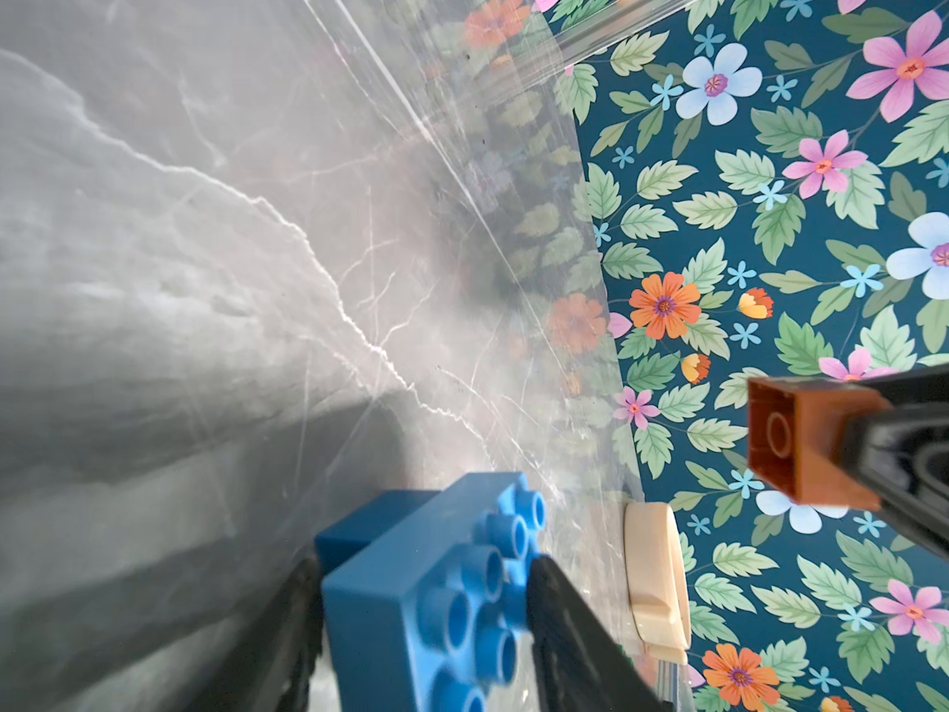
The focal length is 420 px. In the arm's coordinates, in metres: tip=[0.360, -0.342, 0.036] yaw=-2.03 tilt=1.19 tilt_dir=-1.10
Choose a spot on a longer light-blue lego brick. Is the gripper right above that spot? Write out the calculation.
Longer light-blue lego brick: pixel (421, 599)
Going straight down, the gripper lands at: (430, 577)
Offset right in the picture ≈ -0.027 m
Offset up in the picture ≈ 0.000 m
Picture right, in the arm's axes = (cos(yaw), sin(yaw)) = (cos(-2.03), sin(-2.03)) = (-0.443, -0.896)
Picture up, in the arm's axes = (-sin(yaw), cos(yaw)) = (0.896, -0.443)
Move = offset right × picture right + offset up × picture up = -0.027 × (-0.443, -0.896) + 0.000 × (0.896, -0.443) = (0.012, 0.024) m
New position = tip + move = (0.360, -0.342) + (0.012, 0.024) = (0.372, -0.318) m
Length of the move = √(0.012² + 0.024²) = 0.027 m
Lined up (within 0.02 m)? 0.027 ≥ 0.02, so no
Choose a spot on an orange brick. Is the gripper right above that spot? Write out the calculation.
Orange brick: pixel (803, 443)
Going straight down, the gripper lands at: (430, 577)
Offset right in the picture ≈ 0.077 m
Offset up in the picture ≈ 0.030 m
Picture right, in the arm's axes = (cos(yaw), sin(yaw)) = (cos(-2.03), sin(-2.03)) = (-0.443, -0.896)
Picture up, in the arm's axes = (-sin(yaw), cos(yaw)) = (0.896, -0.443)
Move = offset right × picture right + offset up × picture up = 0.077 × (-0.443, -0.896) + 0.030 × (0.896, -0.443) = (-0.007, -0.082) m
New position = tip + move = (0.360, -0.342) + (-0.007, -0.082) = (0.353, -0.424) m
Length of the move = √((-0.007)² + (-0.082)²) = 0.082 m
Lined up (within 0.02 m)? 0.082 ≥ 0.02, so no
